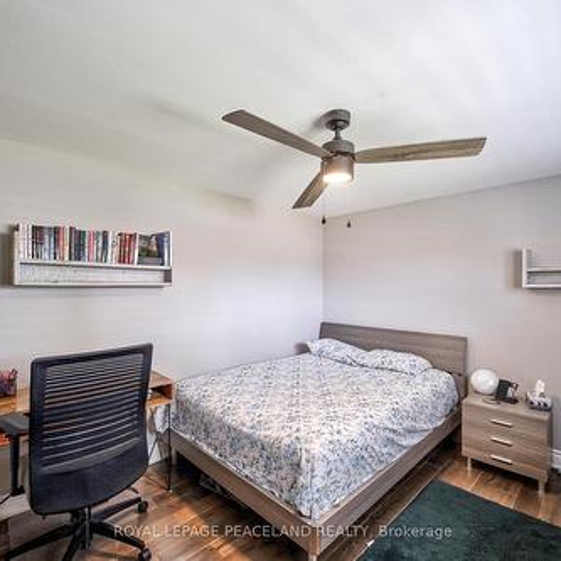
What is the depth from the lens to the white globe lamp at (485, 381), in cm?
289.9
